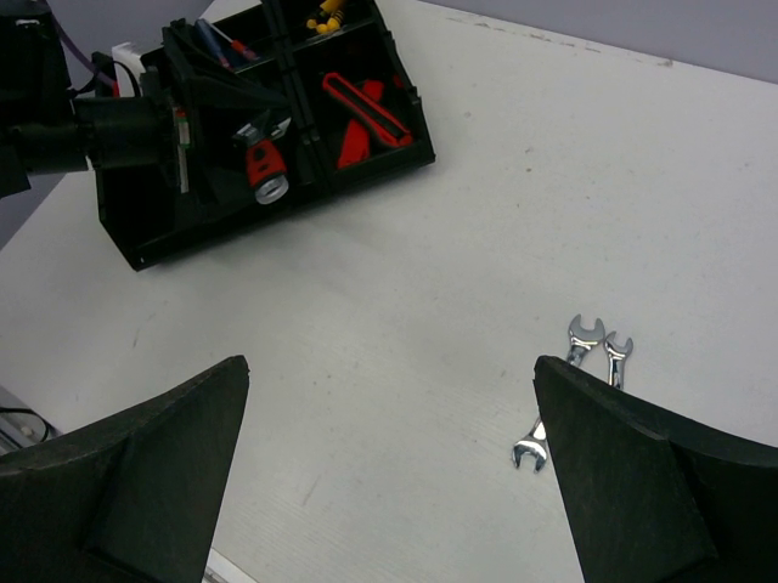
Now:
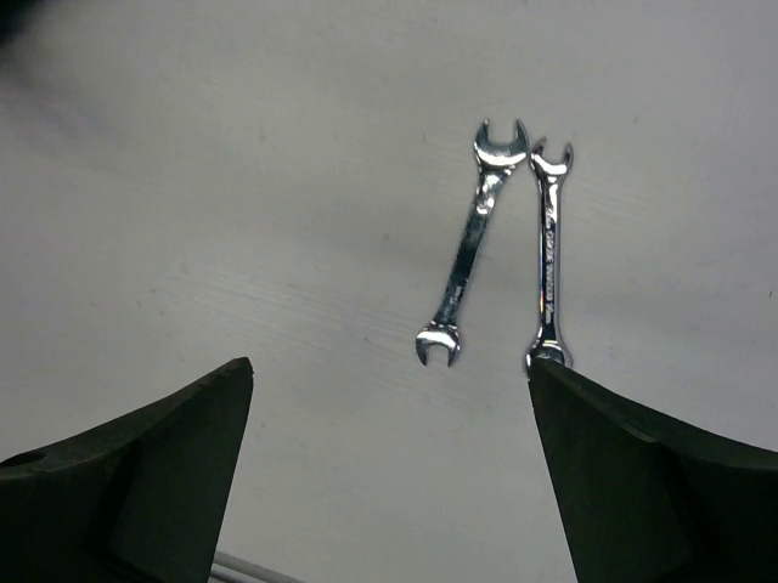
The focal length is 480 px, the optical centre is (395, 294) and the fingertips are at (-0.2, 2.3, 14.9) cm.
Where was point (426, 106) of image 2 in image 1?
[541, 300]
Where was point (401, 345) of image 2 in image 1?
[501, 451]
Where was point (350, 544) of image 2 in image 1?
out of view
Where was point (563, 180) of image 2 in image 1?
[626, 358]
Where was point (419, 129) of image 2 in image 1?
[535, 313]
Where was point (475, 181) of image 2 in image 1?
[568, 349]
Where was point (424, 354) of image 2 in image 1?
[518, 459]
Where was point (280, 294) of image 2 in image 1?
[419, 397]
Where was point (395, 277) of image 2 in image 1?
[505, 400]
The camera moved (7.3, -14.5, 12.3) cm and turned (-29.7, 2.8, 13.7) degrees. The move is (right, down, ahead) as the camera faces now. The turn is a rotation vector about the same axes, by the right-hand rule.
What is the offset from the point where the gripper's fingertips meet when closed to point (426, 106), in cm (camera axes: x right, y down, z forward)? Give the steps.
In image 1: (541, 300)
Lens distortion: small
Without the rotation = (541, 300) rotated by (29.7, -2.8, -13.7) degrees = (501, -8)
Disparity in y = -8 − 106 = -114 px
Pixels from centre = -8 − 294 = -302 px
Depth = (focal length × move down − pixels from centre × move ahead) / disparity = (480 × (-14.5) − (-302) × 12.3) / (-114) = (-6960 − (-3714.6)) / (-114) = -3245.4 / (-114) = 28.5 cm
Right of the camera = (x − centre x) × depth / focal length = (426 − 395) × 28.5 / 480 = 1.8 cm
Down from the camera = (y − centre y) × depth / focal length = (106 − 294) × 28.5 / 480 = -11.2 cm
From the fingertips = (right, down, depth) − fingertips = (1.8, -11.2, 28.5) − (-0.2, 2.3, 14.9) = (2.0, -13.5, 13.6) cm
Is that point where the fingertips would close? no
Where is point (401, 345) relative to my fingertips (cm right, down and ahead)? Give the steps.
In image 1: (501, 451)
Lens distortion: small
Without the rotation = (501, 451) rotated by (29.7, -2.8, -13.7) degrees = (478, 171)
Disparity in y = 171 − 345 = -174 px
Pixels from centre = 171 − 294 = -123 px
Depth = (focal length × move down − pixels from centre × move ahead) / disparity = (480 × (-14.5) − (-123) × 12.3) / (-174) = (-6960 − (-1512.9)) / (-174) = -5447.1 / (-174) = 31.3 cm
Right of the camera = (x − centre x) × depth / focal length = (401 − 395) × 31.3 / 480 = 0.4 cm
Down from the camera = (y − centre y) × depth / focal length = (345 − 294) × 31.3 / 480 = 3.3 cm
From the fingertips = (right, down, depth) − fingertips = (0.4, 3.3, 31.3) − (-0.2, 2.3, 14.9) = (0.6, 1.0, 16.4) cm
Is that point where the fingertips would close? no
